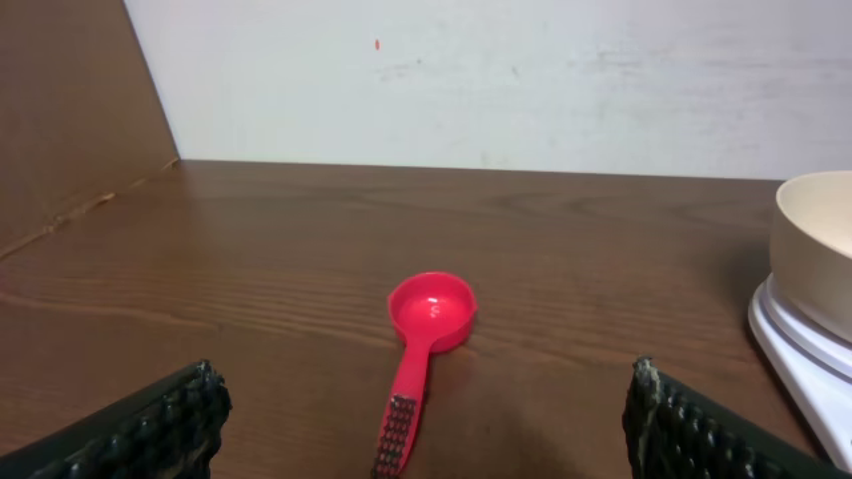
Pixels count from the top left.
If a hook dragged the bowl at (x=823, y=192) horizontally until it reached the nearer side edge of the picture, would it move left or right?
A) left
B) right
B
To remove the part of the scale at (x=808, y=354) from the shot by discarding one half, left or right, which half goes?
A) right
B) left
A
For someone behind the camera facing the same way, is the scale at (x=808, y=354) on their right-hand side?
A) yes
B) no
A
Which half of the picture would contain the bowl at (x=823, y=192), right or left, after a flip that keeps the left and right edges where they are?
A) right
B) left
A
